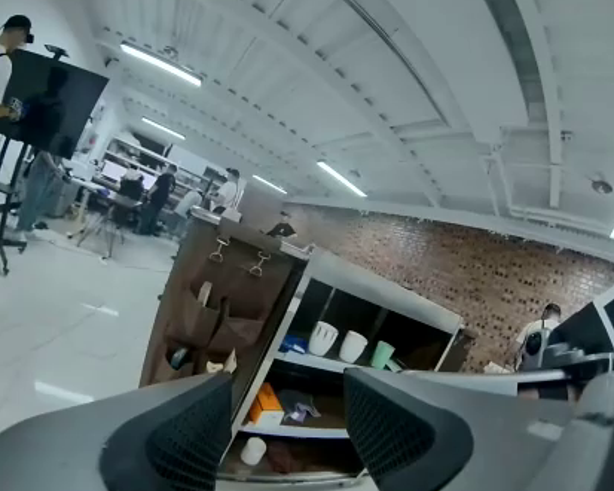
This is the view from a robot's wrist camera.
> What's the distance to the surface at <440, 265> from the camera position (meters)?
3.29 m
> What's the distance to the pockets at <220, 311> from the camera position (meters)?
0.49 m
> What's the distance to the surface at <360, 112> from the camera position (meters)?
2.27 m
> What's the distance to the surface at <458, 127> from the camera position (meters)?
1.70 m
